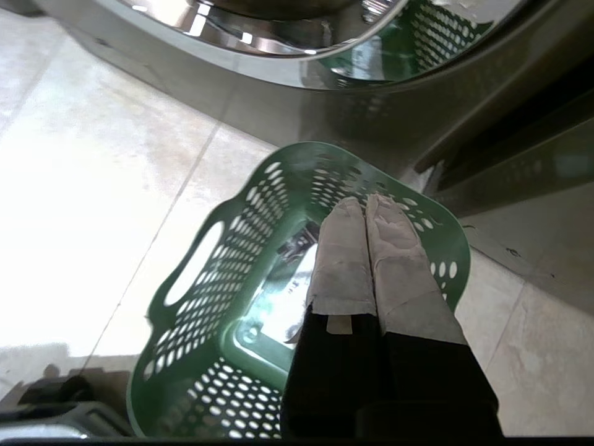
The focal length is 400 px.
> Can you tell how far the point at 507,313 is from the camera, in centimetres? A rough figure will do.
Close to 77 centimetres.
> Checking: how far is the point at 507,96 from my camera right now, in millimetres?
The depth is 338 millimetres.
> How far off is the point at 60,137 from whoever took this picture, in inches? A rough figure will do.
Roughly 31 inches.
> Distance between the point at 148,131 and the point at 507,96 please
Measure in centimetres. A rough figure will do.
Around 66 centimetres.
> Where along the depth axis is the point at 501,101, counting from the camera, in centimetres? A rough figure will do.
Maybe 35 centimetres.
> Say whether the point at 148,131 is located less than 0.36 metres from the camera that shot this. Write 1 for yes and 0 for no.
0
